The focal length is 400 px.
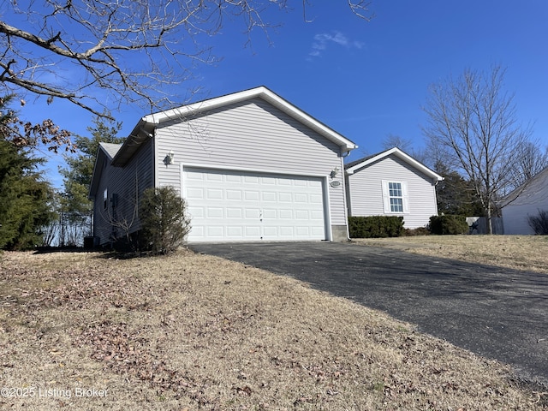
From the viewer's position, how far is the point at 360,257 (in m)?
9.43

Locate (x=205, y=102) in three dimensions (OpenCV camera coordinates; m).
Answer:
(-2.02, -3.02, 11.68)

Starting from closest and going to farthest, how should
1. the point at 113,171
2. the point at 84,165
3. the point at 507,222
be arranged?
the point at 113,171
the point at 507,222
the point at 84,165

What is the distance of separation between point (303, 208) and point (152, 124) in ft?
17.7

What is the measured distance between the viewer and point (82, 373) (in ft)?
11.1

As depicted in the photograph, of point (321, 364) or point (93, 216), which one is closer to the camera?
point (321, 364)

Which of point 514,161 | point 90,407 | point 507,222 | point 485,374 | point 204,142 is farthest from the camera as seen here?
point 507,222

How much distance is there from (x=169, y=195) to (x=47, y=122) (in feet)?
9.86

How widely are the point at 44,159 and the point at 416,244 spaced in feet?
45.6

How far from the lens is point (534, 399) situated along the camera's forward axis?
10.1ft

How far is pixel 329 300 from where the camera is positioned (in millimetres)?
5512

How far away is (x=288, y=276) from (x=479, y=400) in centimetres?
426

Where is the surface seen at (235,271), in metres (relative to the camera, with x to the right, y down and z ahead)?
(-0.70, 1.21, 7.29)

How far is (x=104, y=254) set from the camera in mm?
10203

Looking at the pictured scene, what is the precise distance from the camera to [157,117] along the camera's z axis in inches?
422

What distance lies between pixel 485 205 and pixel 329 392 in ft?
67.6

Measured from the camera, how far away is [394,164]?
795 inches

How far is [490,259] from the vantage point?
9.50 m

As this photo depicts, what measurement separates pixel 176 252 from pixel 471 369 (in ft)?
23.7

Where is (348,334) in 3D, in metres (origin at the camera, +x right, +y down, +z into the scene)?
(0.81, 1.41, 4.36)

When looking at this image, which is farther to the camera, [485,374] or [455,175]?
[455,175]

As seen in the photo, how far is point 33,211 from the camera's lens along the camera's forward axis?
14945 millimetres

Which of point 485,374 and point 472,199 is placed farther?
point 472,199
